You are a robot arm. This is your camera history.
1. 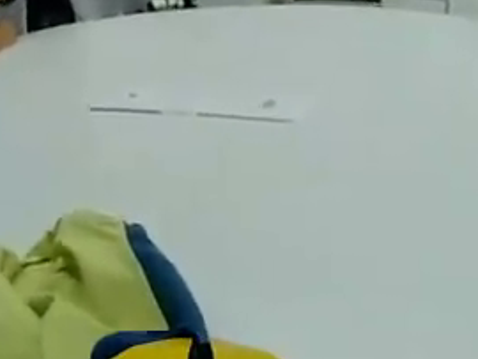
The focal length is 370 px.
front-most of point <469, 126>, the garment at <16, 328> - The garment at <16, 328>
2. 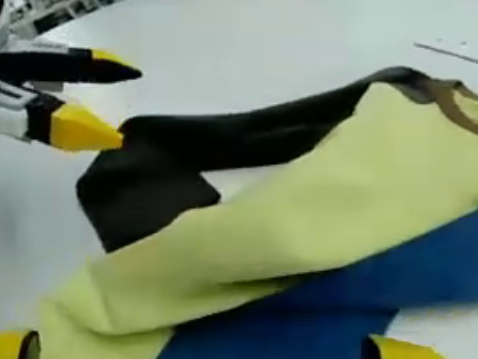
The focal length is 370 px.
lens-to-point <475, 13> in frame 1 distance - 1.703 m
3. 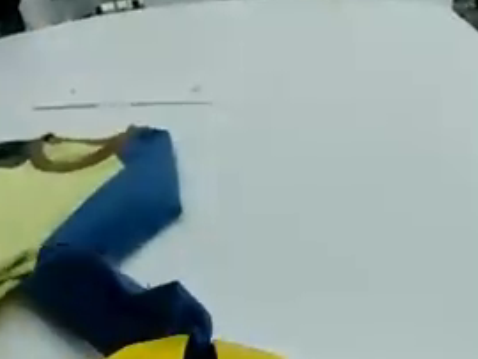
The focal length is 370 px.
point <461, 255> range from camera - 0.225 m
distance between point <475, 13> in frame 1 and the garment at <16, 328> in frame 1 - 2.381 m
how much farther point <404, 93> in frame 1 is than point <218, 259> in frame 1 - 0.167 m
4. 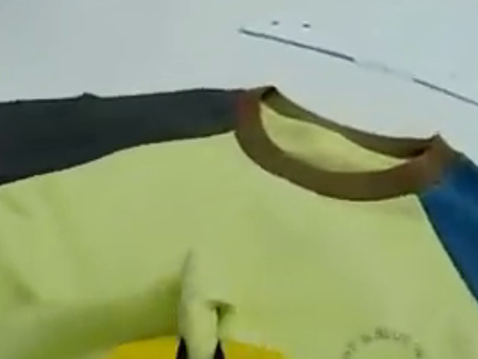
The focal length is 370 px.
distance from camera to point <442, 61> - 0.292 m
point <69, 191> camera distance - 0.202 m
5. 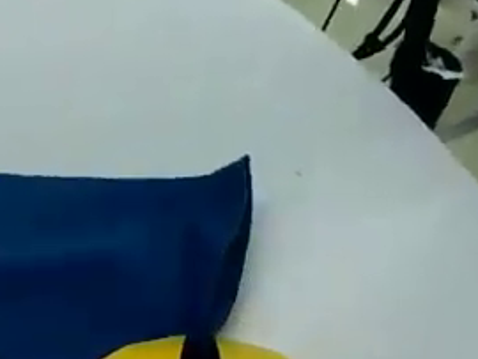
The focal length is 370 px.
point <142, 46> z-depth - 0.250 m
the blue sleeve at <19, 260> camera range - 0.138 m
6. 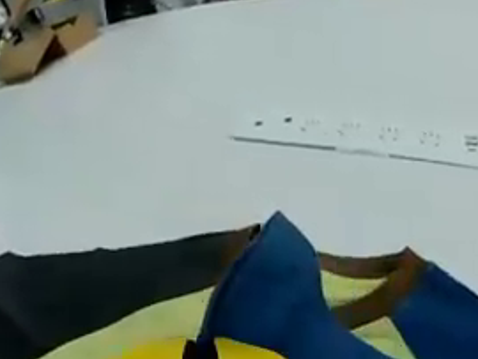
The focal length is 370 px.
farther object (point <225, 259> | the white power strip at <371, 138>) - The white power strip at <371, 138>
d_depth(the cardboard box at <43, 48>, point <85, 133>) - 0.405 m
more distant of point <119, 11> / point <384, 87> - Point <119, 11>
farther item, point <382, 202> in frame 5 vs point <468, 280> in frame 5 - Point <382, 202> in frame 5
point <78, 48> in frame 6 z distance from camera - 1.032 m
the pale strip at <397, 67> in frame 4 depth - 0.283 m
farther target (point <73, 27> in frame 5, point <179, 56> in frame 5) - Point <73, 27> in frame 5
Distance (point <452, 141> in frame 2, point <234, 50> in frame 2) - 0.362 m
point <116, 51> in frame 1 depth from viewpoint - 0.732 m
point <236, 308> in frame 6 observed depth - 0.128 m
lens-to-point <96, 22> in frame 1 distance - 1.074 m
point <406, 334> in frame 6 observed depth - 0.196 m
